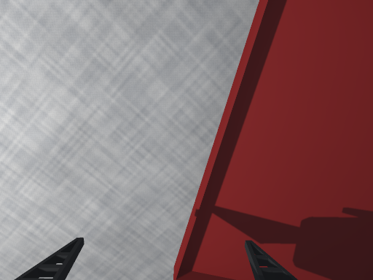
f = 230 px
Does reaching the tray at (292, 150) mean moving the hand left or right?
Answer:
Right.
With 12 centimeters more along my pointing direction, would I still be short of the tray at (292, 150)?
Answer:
No.
